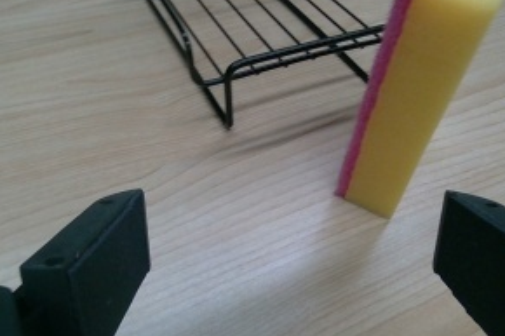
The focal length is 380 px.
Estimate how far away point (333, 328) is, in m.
0.157
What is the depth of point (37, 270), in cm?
6.4
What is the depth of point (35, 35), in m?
0.276
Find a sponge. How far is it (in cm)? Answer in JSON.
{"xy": [444, 11], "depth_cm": 11.2}
